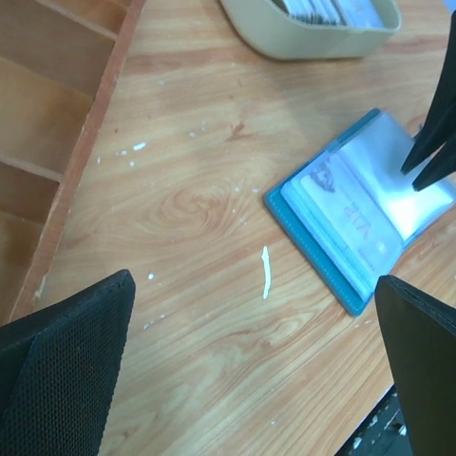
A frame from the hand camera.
### Depth of the cream tray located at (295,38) from the viewer, in metres? Reply in plain English.
I'd say 0.311 m.

### can u tell if the cream tray is left or right of gripper
Reply in plain English.
Right, I think.

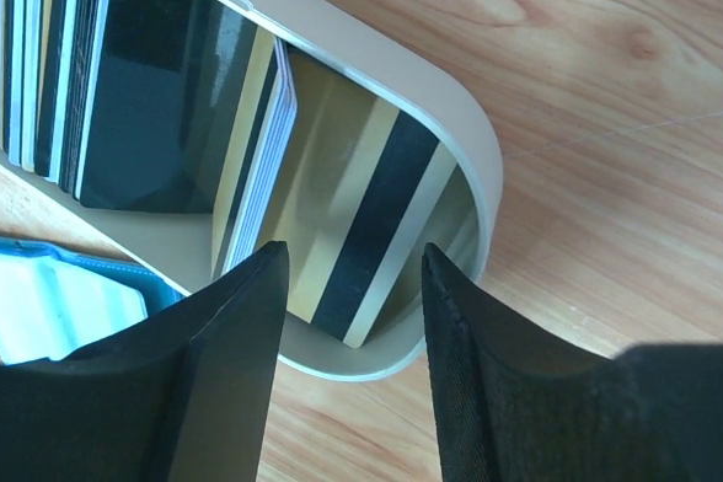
### Depth of the credit cards located at (101,76) from the viewer, in metres? Reply in plain English.
I'd say 0.151 m.

### can u tell if the credit cards located at (101,76) is left or right of gripper
Reply in plain English.
Left, I think.

